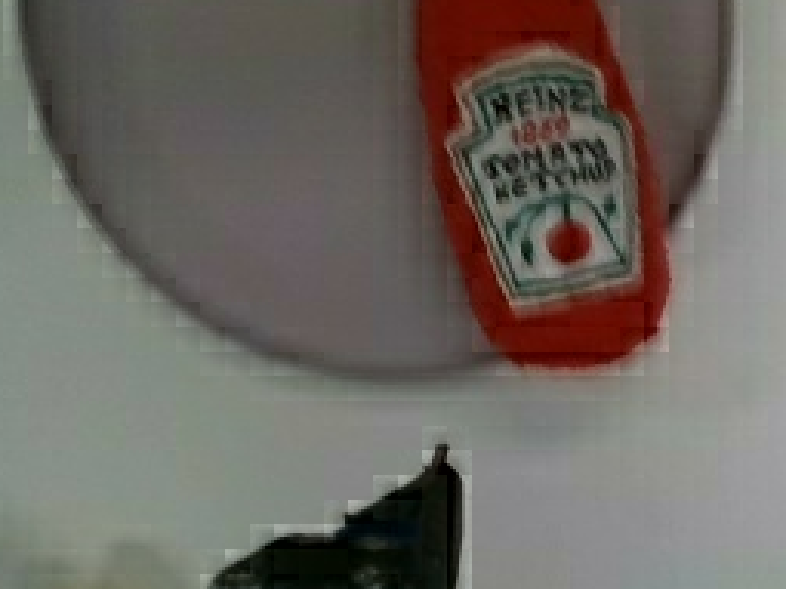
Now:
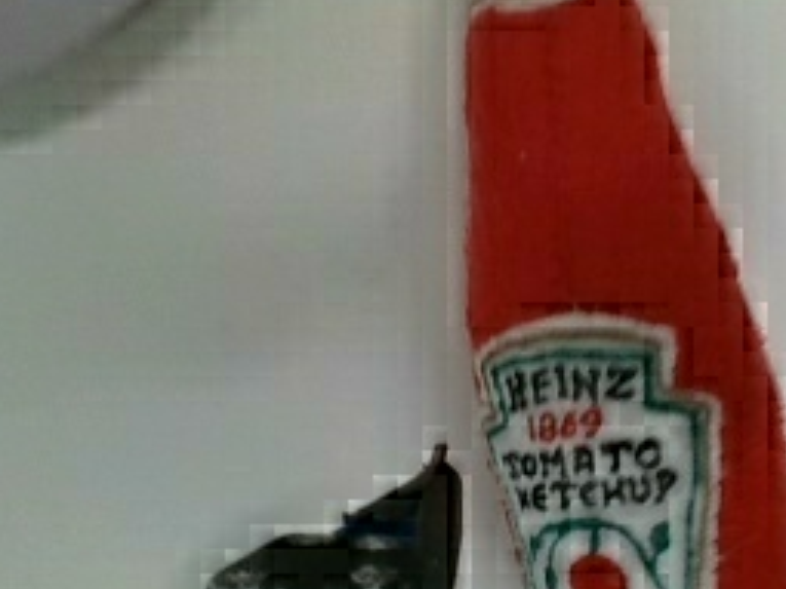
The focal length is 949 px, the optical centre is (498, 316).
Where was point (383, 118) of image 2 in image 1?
out of view
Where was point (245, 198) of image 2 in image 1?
out of view
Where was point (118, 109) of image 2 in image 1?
out of view
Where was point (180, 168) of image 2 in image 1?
out of view
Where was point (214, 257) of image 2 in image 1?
out of view
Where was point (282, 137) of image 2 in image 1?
out of view
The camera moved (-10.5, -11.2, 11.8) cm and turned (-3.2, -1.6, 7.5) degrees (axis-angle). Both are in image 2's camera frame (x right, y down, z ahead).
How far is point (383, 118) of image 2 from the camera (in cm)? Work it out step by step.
Same point in image 1: out of view, so can't triangulate
Estimated depth ≈ 22.0 cm
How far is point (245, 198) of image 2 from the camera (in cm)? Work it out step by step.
Same point in image 1: out of view, so can't triangulate
Estimated depth ≈ 22.0 cm
